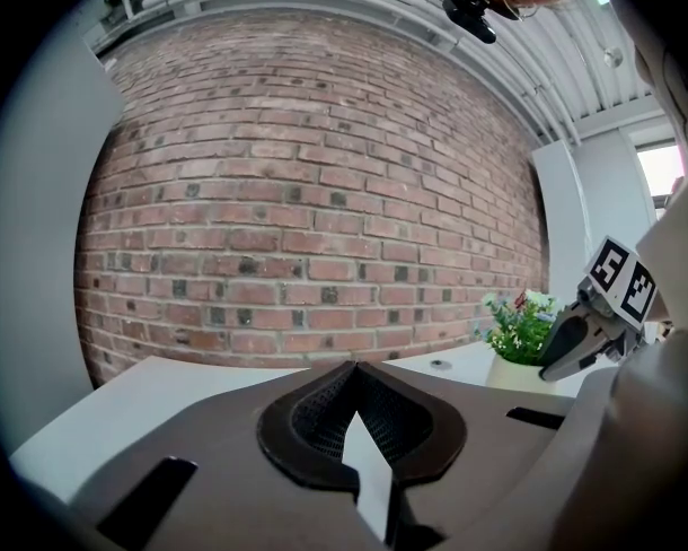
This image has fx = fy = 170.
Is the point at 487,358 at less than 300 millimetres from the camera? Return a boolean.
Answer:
false
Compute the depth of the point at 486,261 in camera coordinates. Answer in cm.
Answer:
approx. 53.1 centimetres
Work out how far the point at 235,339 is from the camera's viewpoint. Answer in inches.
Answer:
approx. 13.5 inches
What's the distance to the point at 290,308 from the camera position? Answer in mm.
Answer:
approx. 373 millimetres
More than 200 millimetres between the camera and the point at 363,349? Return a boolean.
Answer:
true
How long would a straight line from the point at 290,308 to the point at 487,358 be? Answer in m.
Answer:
approx. 0.570 metres
